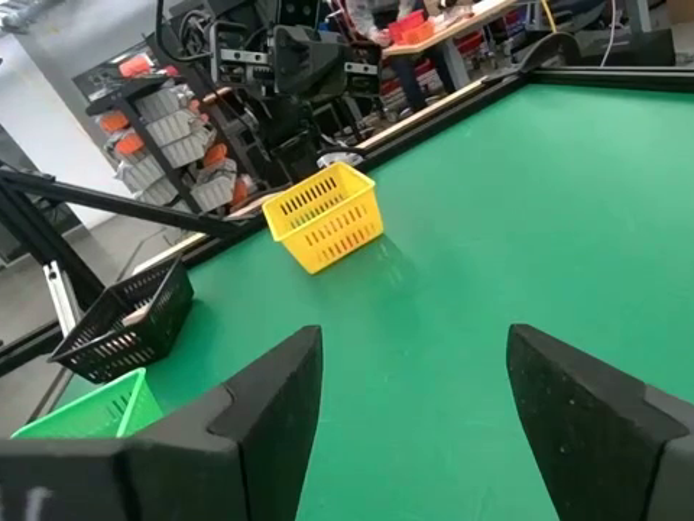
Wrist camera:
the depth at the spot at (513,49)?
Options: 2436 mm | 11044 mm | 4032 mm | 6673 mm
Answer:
4032 mm
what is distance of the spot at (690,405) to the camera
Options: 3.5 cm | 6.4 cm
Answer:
6.4 cm
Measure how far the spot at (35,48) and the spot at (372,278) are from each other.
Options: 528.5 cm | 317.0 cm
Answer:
528.5 cm
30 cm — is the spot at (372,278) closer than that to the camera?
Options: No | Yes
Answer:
No
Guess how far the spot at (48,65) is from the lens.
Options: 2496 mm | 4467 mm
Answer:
4467 mm
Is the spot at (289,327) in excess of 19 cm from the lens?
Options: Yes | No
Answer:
Yes
